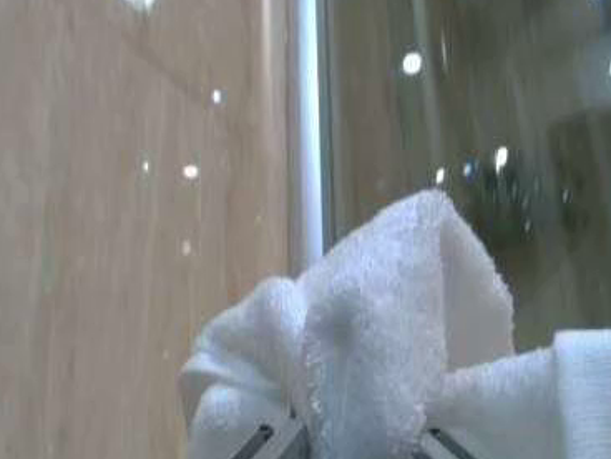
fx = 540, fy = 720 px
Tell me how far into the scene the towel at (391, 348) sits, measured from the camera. 0.176 metres from the camera.
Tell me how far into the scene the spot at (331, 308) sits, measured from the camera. 0.184 metres from the camera.
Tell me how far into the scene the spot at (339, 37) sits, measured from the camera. 0.648 metres from the camera.
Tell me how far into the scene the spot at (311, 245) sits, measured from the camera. 0.552 metres from the camera.
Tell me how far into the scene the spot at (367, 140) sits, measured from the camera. 0.608 metres from the camera.
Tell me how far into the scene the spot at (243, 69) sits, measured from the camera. 0.536 metres from the camera.
